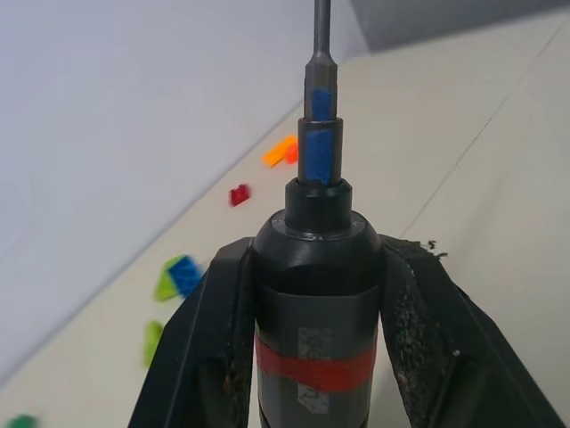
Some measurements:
Query: How far back from the lens is the surface at 316,22? (in mm)
Result: About 76 mm from the camera.
Query: How long would a straight line from the point located at 316,304 to the surface at 370,36 be? (in mm)
Result: They're about 820 mm apart.
Query: What's the camera depth reading for the surface at 370,36? (in mm)
Result: The surface at 370,36 sits about 764 mm away.
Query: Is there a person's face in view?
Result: No, none visible.
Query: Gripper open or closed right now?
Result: Closed around a dark cylindrical object.
Query: is the point located at 316,304 nearer to camera compared to the surface at 480,156
Return a boolean.
Result: true
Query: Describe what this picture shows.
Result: A wrist camera view of black gripper fingers around a dark cylindrical tool with a red band and a thin shaft, with small colorful objects scattered on a pale surface behind it.
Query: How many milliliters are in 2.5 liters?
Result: There are 2,500 milliliters in 2.5 liters.
